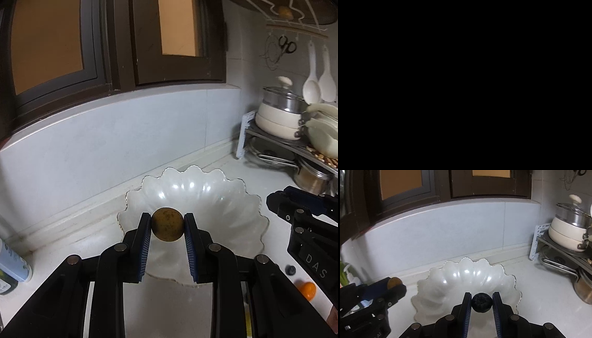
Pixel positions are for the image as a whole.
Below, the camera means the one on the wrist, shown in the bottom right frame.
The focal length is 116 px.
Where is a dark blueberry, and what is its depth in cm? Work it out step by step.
Pixel: (481, 302)
Endpoints: (479, 312), (484, 292)
Span in the image = √((484 - 479)² + (312 - 292)²) = 21 px
True span ≈ 2.2 cm
Depth = focal length × true span / span in the image = 116 × 2.2 / 21 = 12.2 cm
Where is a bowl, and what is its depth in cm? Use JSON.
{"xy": [435, 291], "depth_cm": 33.6}
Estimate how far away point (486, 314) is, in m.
0.290
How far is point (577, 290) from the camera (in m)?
0.309
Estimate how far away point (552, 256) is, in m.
0.463
